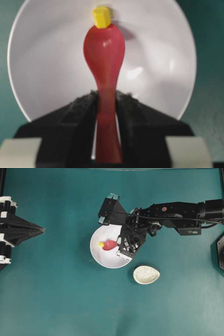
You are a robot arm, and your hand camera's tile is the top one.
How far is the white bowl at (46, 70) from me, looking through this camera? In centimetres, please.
22.1 cm

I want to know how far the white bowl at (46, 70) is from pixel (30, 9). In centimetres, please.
5.9 cm

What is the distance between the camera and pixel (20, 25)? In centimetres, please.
19.2 cm

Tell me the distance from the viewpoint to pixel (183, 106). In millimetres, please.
179 mm

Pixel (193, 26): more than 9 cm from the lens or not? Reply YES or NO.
YES

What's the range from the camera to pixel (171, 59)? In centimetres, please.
19.7 cm

